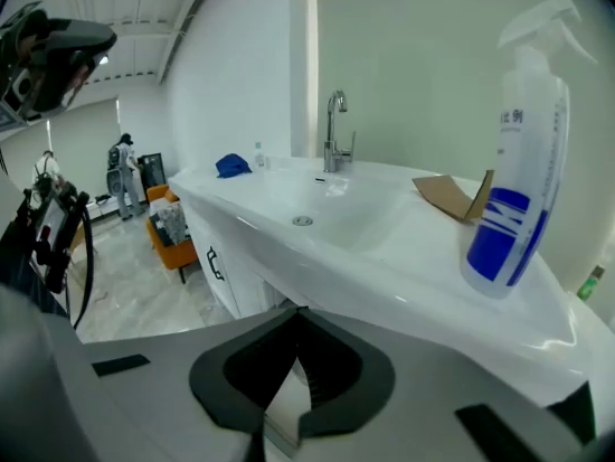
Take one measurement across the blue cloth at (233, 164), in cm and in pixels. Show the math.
Actual size ≈ 12.2 cm
Edges: (217, 168), (245, 162)
Size in pixels = √((245 - 217)² + (168 - 162)²) = 29 px
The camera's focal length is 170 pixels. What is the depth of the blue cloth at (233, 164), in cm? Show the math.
Depth = focal length · actual size / size in pixels = 170 · 12.2 / 29 = 71.5 cm
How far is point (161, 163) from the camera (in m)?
2.64
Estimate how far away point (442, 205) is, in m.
0.28
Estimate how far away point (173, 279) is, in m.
1.14
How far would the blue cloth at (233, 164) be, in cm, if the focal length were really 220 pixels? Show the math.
Depth = focal length · actual size / size in pixels = 220 · 12.2 / 29 = 92.6 cm
